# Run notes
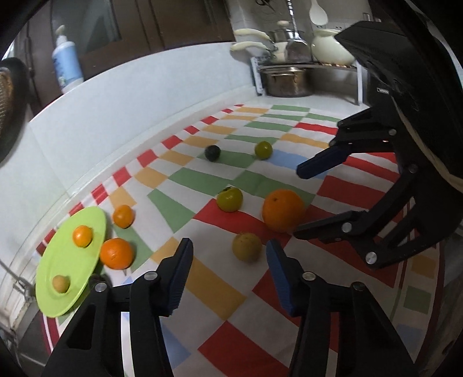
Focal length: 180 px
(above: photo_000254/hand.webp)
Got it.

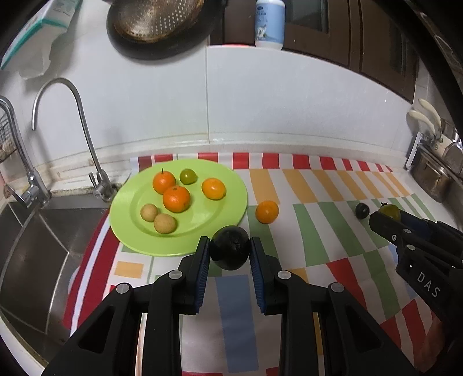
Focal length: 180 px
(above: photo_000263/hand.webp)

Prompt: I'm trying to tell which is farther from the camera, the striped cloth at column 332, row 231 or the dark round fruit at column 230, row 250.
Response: striped cloth

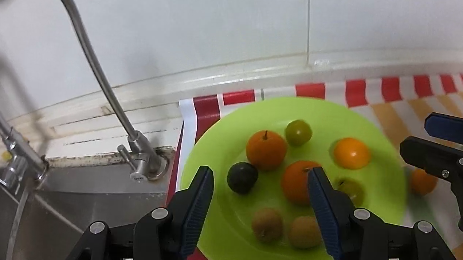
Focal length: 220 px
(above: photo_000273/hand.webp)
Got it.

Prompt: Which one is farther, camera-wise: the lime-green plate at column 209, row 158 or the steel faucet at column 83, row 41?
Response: lime-green plate

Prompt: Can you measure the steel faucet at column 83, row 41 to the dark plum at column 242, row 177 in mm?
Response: 183

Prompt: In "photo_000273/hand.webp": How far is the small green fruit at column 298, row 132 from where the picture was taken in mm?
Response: 230

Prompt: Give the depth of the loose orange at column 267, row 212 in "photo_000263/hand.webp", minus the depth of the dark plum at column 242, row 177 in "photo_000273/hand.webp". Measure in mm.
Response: 39

